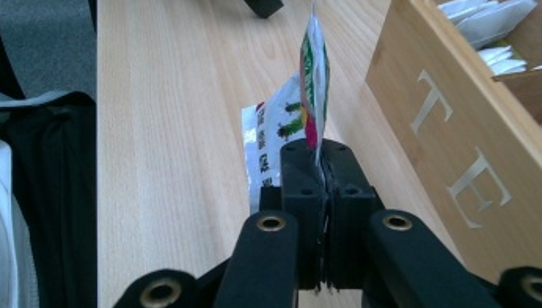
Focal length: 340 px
Which is further off, the spot at pixel (217, 190) or the spot at pixel (501, 159)?
=> I'd go with the spot at pixel (217, 190).
is there a tea box here
(yes/no)
=> yes
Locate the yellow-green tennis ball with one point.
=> I can't find the yellow-green tennis ball in this picture.
Which has more distance from the camera: the spot at pixel (98, 222) or the spot at pixel (509, 107)?
=> The spot at pixel (98, 222), by depth.
